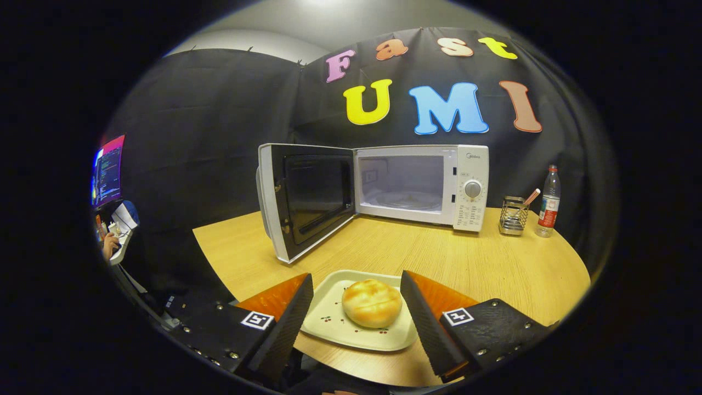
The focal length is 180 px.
Operator: Let me check the distance from the wooden table near <493, 263> to the bun near <372, 303>. [mm] Number only.
Robot: 265
Operator: What distance is pixel <283, 174> from the camera at? [mm] Number only.
Robot: 278
Operator: Work out how far the microwave near <422, 184> is from the camera's viewpoint. [mm] Number only.
Robot: 603
Operator: Work out how far the tray near <329, 324> is from the camera's viewpoint. [mm] Number only.
Robot: 181
Operator: I want to know how far pixel <220, 240> is from the camera. [mm] Number only.
Robot: 433
Operator: Give me the depth of the bun near <372, 303>. [mm] Number only.
Robot: 175
